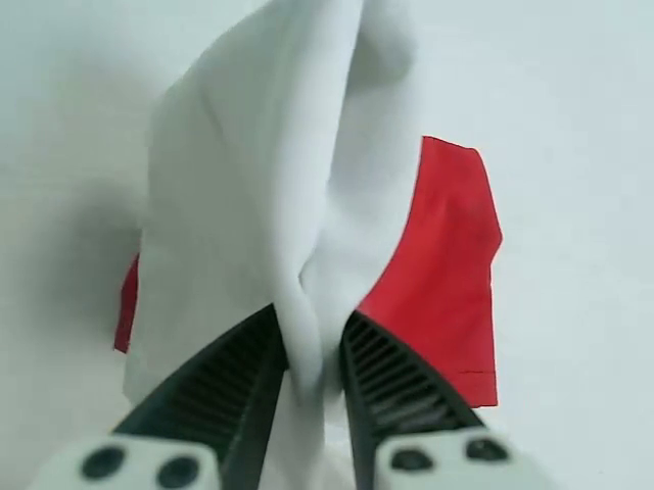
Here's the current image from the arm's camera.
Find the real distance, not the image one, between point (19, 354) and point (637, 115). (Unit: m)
0.473 m

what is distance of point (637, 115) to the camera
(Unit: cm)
38.8 cm

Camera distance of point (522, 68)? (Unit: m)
0.356 m

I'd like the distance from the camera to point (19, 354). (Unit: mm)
241 mm

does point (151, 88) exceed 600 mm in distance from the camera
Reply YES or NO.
NO

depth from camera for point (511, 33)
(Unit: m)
0.357 m

